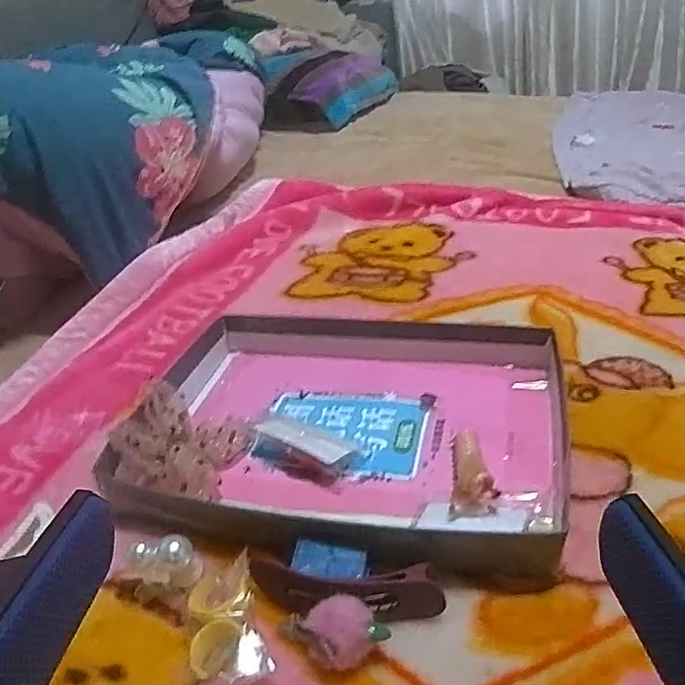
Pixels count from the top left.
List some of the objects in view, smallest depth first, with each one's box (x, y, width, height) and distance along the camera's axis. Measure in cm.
1. pink plush hair tie: [284, 594, 106, 78], 26.8 cm
2. pearl hair accessory: [114, 534, 89, 69], 31.6 cm
3. blue card: [289, 539, 79, 40], 32.1 cm
4. blue card: [272, 393, 156, 87], 44.3 cm
5. shallow open box: [96, 317, 473, 260], 49.2 cm

